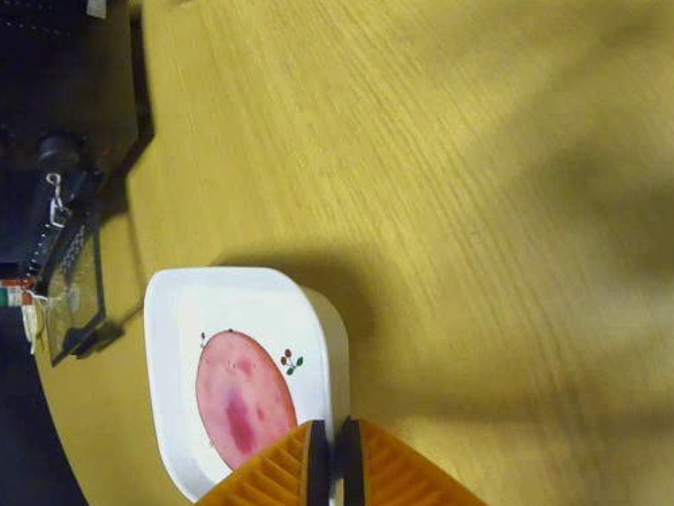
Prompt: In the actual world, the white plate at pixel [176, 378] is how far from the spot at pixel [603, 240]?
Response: Measured in 3D, the distance from the white plate at pixel [176, 378] to the spot at pixel [603, 240] is 24.6 cm.

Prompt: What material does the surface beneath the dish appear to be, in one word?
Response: Wood

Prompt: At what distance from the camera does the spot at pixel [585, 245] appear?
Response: The distance from the camera to the spot at pixel [585, 245] is 13.6 cm.

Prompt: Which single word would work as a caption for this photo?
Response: Gripping

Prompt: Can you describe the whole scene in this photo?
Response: Orange ribbed gripper fingers are at the rim of a white dish with rounded corners and a cherry design, and a pinkish-red oval object lies in the dish. The dish rests on a yellowish wood-grain surface. Dark equipment with a small chain and a clear panel is at the left.

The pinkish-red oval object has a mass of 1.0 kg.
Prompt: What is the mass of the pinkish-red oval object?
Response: The pinkish-red oval object has a mass of 1.0 kg.

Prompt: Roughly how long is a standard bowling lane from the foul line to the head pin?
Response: About 18 metres (60 feet)

